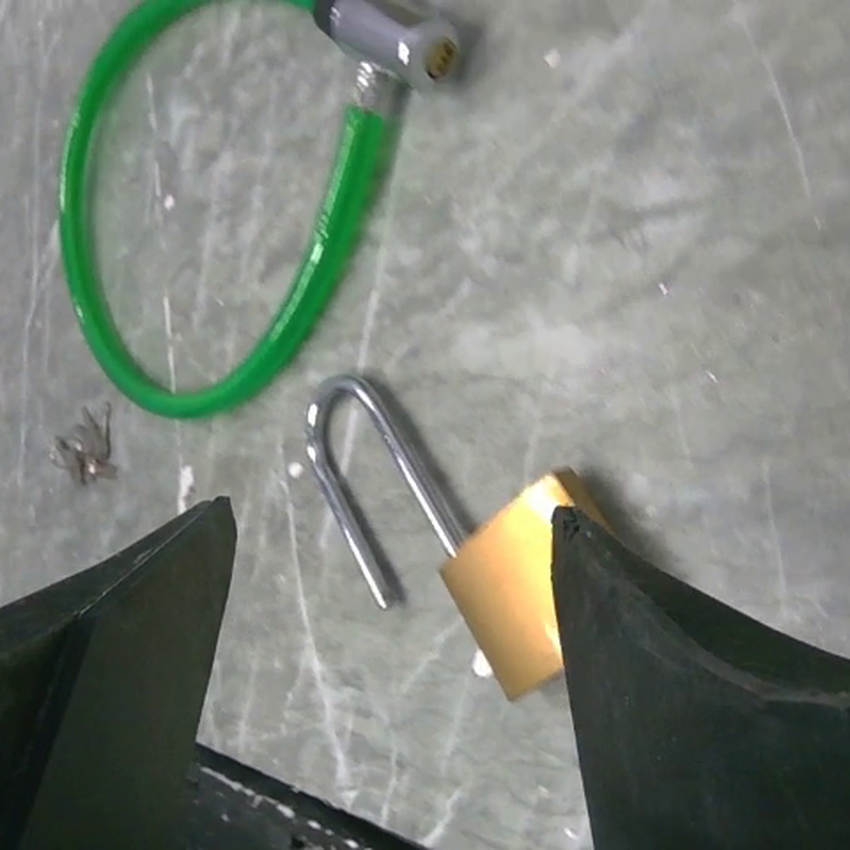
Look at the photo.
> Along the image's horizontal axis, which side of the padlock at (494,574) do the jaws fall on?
left
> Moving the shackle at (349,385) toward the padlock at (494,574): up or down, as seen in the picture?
down
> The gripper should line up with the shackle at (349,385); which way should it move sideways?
left
